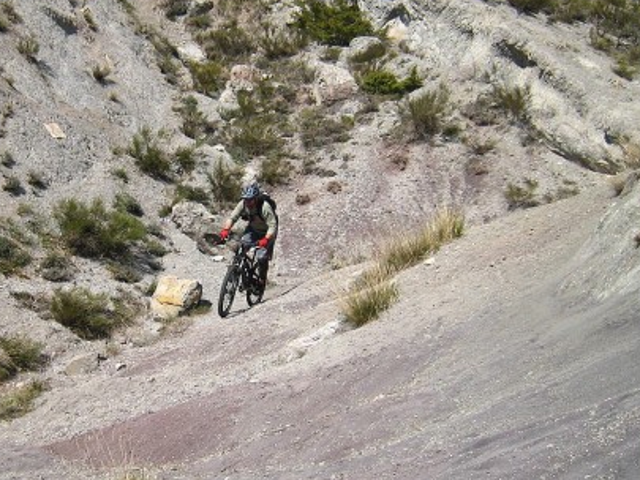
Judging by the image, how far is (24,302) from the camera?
11406 mm

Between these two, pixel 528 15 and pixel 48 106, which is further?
pixel 528 15

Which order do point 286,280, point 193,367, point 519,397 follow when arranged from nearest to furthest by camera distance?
point 519,397 → point 193,367 → point 286,280

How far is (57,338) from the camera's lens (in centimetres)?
1103

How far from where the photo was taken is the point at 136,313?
40.0 feet

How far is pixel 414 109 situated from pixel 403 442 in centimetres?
1298

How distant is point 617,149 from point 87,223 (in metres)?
9.79

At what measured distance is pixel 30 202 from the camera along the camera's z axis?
535 inches

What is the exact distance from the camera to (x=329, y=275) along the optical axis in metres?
12.2

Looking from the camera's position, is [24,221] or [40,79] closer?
[24,221]

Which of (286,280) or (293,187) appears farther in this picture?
(293,187)

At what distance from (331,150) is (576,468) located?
1373 centimetres

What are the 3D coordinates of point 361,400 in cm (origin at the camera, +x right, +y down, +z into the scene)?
(32, 130, 654)

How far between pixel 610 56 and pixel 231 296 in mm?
12410

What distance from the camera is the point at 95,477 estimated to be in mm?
6437

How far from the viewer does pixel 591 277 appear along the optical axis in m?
7.31

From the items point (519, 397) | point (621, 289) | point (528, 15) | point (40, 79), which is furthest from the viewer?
point (528, 15)

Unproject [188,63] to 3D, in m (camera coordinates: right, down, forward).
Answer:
(-3.43, -4.62, 20.33)

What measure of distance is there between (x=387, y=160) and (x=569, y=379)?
39.3 ft

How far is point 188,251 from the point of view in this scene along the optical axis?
14489 mm

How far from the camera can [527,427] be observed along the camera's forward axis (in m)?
4.94

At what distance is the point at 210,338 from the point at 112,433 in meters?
3.03

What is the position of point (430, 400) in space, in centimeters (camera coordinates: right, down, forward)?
(80, 119, 605)
